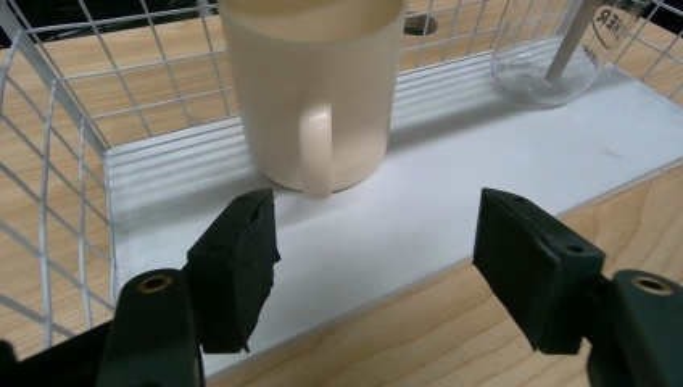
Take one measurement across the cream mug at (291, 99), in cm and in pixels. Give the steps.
True size ≈ 7.3 cm
Edge pixels: (237, 99), (392, 99)
Apparent size = 392 - 237 = 155 px
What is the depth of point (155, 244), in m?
0.18
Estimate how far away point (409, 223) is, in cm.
19.0
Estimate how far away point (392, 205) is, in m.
0.20
